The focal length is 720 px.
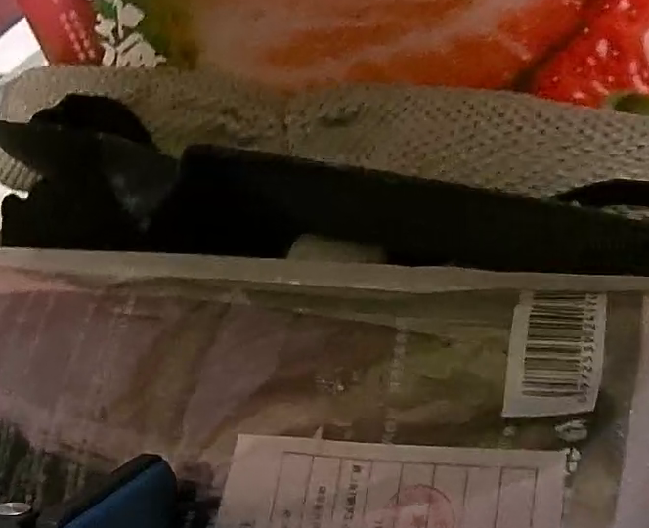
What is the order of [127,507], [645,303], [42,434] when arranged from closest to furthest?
[127,507], [645,303], [42,434]

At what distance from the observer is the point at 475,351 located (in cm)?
14.3

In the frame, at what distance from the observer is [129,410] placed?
171 mm

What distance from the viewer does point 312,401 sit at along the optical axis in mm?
152

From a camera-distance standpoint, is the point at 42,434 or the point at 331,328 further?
the point at 42,434

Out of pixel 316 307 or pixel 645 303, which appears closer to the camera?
pixel 645 303

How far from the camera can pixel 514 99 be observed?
0.210 metres

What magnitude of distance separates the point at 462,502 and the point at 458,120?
0.124m

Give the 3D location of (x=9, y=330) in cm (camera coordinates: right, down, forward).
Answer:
(-9.5, 1.9, 20.4)

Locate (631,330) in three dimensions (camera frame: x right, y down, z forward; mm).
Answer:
(60, 13, 133)

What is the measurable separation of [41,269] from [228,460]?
0.096 metres

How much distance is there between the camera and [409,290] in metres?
0.156

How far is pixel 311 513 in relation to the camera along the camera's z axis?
0.453 feet

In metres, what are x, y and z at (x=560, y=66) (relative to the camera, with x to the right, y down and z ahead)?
(0.073, -0.063, 0.216)

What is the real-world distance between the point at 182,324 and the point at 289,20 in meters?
0.124

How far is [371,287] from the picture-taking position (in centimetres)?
15.9

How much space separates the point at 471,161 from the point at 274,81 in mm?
96

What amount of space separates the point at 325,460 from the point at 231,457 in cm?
2.2

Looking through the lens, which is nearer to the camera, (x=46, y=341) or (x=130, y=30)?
(x=46, y=341)

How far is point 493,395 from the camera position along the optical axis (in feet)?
0.447

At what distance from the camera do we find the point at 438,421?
0.138 metres

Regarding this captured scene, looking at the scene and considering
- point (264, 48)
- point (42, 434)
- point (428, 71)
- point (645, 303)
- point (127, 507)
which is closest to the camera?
point (127, 507)

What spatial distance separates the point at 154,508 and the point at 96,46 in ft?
0.766
